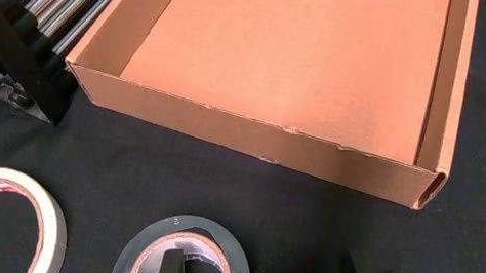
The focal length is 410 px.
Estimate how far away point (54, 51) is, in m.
0.231
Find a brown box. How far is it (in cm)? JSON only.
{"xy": [293, 29], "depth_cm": 27.4}
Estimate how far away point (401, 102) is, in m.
0.237
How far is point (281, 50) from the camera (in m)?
0.263
